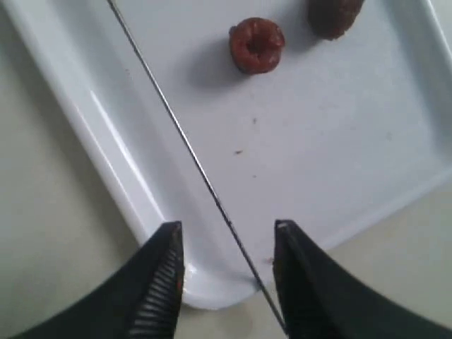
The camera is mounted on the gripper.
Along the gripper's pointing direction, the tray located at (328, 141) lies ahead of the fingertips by eight centimetres.
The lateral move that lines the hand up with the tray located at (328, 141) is six centimetres right.
